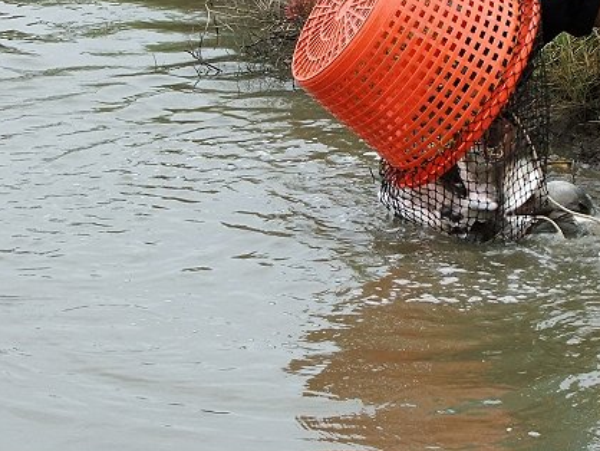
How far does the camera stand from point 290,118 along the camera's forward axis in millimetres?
6164

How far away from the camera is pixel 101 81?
21.3 feet

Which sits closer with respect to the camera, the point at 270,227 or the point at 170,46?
the point at 270,227

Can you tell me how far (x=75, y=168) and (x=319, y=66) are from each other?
1.30 meters

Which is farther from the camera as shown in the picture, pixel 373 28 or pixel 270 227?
pixel 270 227

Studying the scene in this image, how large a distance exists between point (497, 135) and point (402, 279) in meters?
0.54

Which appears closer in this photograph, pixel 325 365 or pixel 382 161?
pixel 325 365

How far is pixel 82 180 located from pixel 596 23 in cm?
180

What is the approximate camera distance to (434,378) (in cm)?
425

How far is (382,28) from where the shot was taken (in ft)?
14.2

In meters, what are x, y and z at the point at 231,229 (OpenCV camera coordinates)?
(-0.21, 0.01, 5.15)

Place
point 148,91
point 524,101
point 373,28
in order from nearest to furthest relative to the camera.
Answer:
point 373,28 → point 524,101 → point 148,91

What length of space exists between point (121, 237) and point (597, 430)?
1.77m

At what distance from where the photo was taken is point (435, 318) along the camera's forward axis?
4.57 meters

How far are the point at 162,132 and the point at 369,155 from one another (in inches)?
30.8

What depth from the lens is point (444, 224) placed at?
507cm

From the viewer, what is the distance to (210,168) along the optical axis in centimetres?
564

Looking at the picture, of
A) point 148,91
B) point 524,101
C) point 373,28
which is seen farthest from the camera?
point 148,91

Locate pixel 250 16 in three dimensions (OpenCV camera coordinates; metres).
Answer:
(-0.22, -0.93, 7.21)

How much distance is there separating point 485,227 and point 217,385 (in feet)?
4.02

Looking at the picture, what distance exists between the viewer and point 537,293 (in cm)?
467

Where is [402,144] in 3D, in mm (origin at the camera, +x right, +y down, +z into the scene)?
(289, -228, 4557)

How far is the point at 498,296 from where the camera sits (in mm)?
4666
